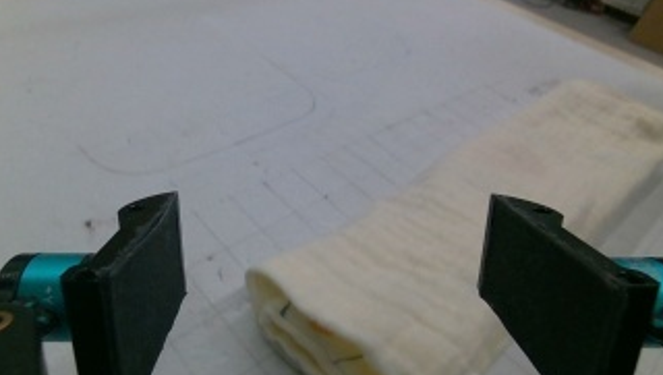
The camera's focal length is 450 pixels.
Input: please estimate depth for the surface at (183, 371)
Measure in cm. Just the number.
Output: 14.3
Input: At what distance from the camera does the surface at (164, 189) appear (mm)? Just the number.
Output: 202
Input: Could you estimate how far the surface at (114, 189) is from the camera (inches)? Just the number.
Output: 7.7
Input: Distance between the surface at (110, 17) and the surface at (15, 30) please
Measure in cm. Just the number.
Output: 6.4
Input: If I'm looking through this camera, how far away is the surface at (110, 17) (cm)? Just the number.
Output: 31.9
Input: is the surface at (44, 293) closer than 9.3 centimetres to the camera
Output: Yes.
